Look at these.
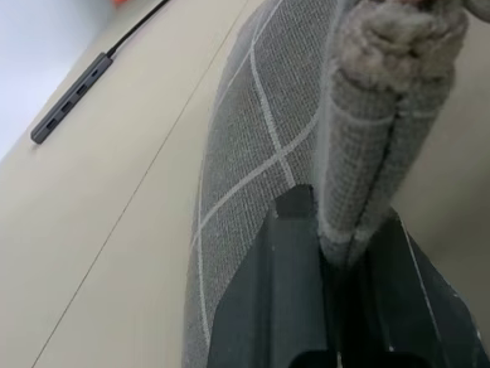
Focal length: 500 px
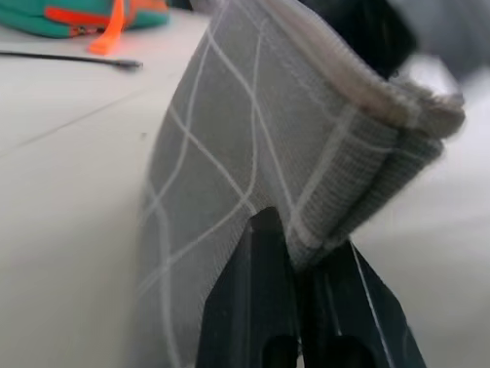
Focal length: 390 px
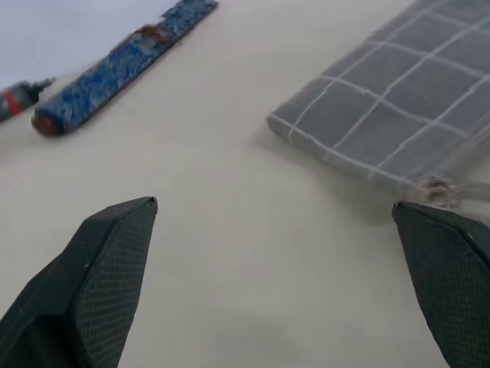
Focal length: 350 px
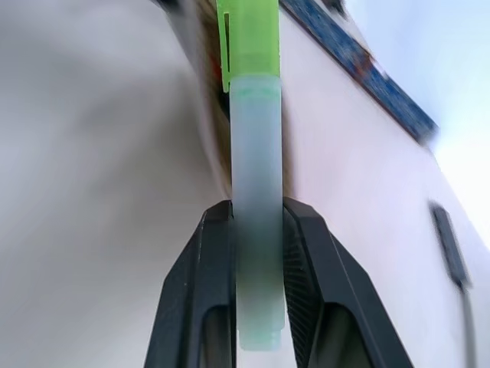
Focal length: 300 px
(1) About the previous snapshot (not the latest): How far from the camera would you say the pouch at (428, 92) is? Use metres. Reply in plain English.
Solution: Approximately 0.193 metres.
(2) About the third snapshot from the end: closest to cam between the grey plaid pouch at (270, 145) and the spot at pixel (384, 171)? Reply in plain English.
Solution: The spot at pixel (384, 171), by the look of it.
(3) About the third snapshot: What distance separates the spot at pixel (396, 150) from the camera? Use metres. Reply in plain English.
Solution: I'd say 0.178 metres.
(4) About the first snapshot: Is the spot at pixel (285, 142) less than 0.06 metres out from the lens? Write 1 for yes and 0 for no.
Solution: 0
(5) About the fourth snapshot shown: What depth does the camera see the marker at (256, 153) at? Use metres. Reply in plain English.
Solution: Depth: 0.086 metres.
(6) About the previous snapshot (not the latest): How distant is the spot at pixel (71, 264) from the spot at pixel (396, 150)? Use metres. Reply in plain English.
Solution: Just about 0.161 metres.
